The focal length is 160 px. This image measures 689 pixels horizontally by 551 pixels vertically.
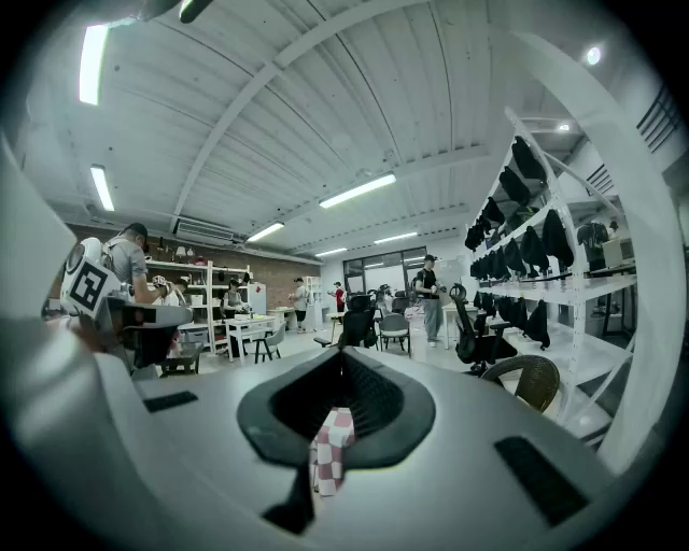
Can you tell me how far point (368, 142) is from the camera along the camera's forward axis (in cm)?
167.8

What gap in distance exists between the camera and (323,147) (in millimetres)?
1732

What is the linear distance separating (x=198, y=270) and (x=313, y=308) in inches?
140.63

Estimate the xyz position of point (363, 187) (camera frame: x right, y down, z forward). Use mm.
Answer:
(270, -1100, 2049)

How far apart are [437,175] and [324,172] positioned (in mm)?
1859

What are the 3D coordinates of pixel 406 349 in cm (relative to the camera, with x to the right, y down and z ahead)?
(116.5, 148.7, 270.7)

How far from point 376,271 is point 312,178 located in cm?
373.8

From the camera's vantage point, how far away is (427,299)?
9.040ft

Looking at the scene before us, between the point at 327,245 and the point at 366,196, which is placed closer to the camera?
the point at 366,196

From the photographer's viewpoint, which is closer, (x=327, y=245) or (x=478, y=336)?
(x=478, y=336)

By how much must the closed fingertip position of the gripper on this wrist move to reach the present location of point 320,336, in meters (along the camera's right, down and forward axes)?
(-0.630, 1.804, 4.137)

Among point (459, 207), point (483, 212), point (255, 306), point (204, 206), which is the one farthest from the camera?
point (255, 306)

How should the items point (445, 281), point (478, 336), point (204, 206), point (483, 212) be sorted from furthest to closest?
1. point (445, 281)
2. point (204, 206)
3. point (478, 336)
4. point (483, 212)

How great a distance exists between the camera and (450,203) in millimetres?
3145

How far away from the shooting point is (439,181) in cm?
239.7

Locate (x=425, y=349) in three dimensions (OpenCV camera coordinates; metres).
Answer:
(1.490, 1.453, 2.571)

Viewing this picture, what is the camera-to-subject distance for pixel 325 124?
140.0 cm

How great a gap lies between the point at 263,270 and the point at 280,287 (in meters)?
0.855

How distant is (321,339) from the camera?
1747 mm

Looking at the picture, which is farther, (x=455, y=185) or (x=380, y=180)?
(x=455, y=185)

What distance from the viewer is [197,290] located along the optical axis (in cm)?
303.8

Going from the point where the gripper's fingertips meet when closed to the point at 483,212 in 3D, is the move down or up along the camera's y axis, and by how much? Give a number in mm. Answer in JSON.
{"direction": "up", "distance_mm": 603}

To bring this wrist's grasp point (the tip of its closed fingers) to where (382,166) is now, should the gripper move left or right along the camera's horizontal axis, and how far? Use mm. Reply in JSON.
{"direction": "right", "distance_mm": 584}

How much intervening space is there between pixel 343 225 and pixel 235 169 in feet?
9.279

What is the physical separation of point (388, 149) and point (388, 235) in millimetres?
3184

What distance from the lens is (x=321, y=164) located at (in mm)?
2012

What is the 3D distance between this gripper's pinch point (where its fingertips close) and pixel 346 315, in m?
1.497
